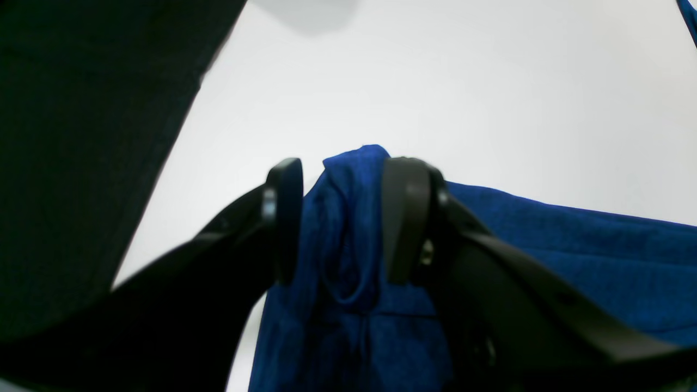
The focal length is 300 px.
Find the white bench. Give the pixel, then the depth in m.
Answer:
(435, 81), 0.220 m

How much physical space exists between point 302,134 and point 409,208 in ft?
0.428

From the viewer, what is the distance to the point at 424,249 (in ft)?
0.296

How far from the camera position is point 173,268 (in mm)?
62

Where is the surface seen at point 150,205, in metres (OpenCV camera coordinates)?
(-0.119, 0.004, 0.172)

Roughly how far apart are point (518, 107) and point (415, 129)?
0.267 ft

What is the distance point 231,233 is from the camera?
7.7 centimetres

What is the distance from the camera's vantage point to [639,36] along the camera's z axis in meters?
0.253

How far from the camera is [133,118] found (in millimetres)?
190

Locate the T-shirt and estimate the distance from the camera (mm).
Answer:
[348, 261], 154 mm

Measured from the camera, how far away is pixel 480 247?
0.241ft

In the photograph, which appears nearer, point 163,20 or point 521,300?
point 521,300

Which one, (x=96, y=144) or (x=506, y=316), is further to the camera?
(x=96, y=144)

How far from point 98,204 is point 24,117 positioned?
8.5cm

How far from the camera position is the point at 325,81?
0.701 ft

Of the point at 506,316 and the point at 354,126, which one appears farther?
the point at 354,126

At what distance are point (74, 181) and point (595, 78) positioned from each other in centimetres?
37.0

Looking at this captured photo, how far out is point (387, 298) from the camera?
0.152 metres

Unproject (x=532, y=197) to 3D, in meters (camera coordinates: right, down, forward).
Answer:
(0.114, -0.001, 0.188)
